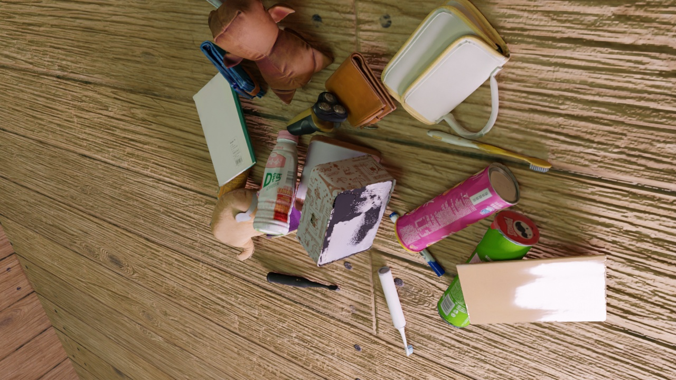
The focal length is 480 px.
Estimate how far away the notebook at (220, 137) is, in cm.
99.2
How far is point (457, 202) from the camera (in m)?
0.748
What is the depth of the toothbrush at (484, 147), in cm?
73.3
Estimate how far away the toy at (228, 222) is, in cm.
109.5
